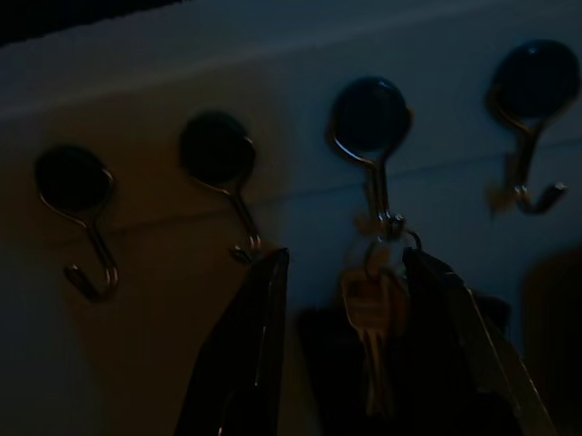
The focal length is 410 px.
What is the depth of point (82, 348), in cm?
13.2
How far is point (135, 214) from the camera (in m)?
0.112
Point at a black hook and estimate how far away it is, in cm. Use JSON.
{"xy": [535, 87], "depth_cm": 9.8}
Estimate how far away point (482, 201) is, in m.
0.115
